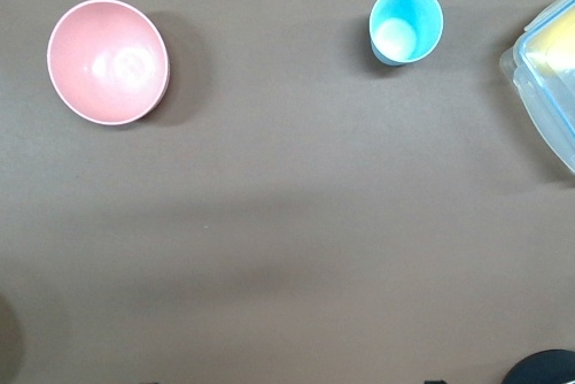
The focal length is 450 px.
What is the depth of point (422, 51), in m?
0.504
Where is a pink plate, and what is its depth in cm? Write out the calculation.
Position in the image: (108, 56)
Edges: (66, 103), (149, 20)
Span in pixels = √((149 − 66)² + (103 − 20)²) = 117 px
Physical span ≈ 13.6 cm
Distance from the camera = focal length × physical span ÷ span in pixels = 450 × 13.6 ÷ 117 = 52.3 cm
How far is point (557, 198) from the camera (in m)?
0.571
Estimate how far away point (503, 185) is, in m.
0.569
